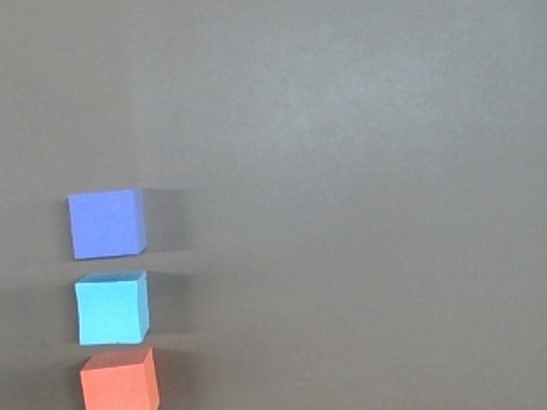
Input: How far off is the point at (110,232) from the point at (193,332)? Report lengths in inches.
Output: 5.7 in
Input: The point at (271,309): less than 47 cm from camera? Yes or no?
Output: No
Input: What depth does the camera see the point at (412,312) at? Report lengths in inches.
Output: 26.6 in
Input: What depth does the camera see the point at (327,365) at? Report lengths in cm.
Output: 67.4 cm
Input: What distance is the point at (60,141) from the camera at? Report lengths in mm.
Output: 645 mm
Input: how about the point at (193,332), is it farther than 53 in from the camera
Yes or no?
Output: No
